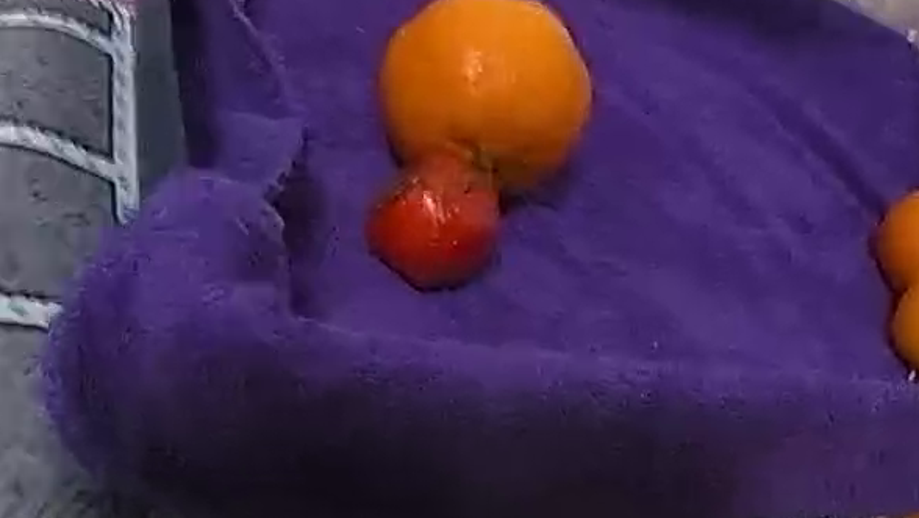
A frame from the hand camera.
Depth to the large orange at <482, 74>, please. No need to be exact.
18 centimeters.
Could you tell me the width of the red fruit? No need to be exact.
2 centimeters.
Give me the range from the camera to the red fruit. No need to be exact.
17 centimeters.
